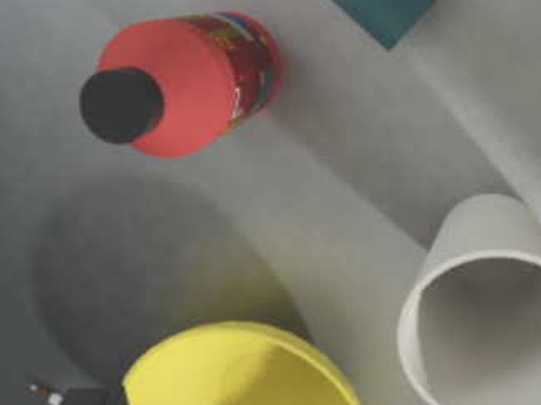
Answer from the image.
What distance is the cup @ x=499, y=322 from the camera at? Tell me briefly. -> Maybe 13.4 in.
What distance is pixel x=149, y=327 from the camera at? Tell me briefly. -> Maybe 17.9 in.
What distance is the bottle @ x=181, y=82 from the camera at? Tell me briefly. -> Maybe 10.8 in.
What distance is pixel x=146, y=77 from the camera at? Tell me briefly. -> Maybe 10.3 in.
